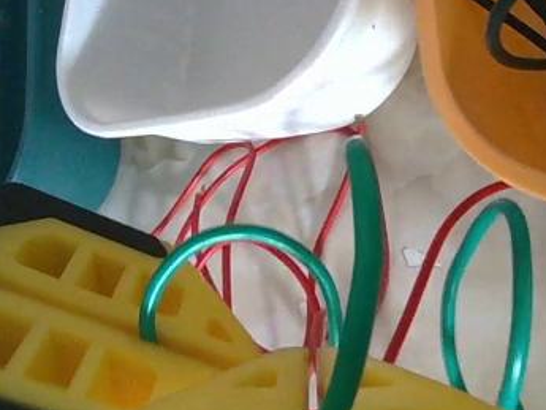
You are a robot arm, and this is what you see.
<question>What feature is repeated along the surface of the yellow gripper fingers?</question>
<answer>Square-like recesses</answer>
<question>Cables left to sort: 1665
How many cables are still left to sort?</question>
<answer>1665 cables</answer>
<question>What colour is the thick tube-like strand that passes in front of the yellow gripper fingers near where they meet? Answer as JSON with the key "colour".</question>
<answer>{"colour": "green"}</answer>
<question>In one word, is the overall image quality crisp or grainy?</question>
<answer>Grainy</answer>
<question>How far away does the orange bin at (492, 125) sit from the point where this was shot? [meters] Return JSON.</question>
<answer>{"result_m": 0.159}</answer>
